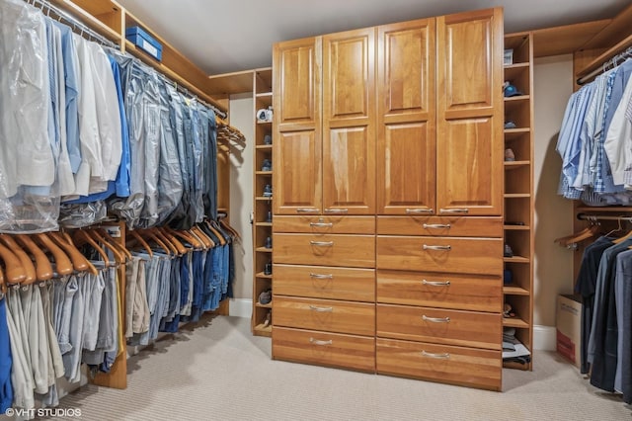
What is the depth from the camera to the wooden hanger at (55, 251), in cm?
131.4
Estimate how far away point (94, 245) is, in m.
1.55
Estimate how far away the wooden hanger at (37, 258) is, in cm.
124.1
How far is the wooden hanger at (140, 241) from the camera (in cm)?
188.5
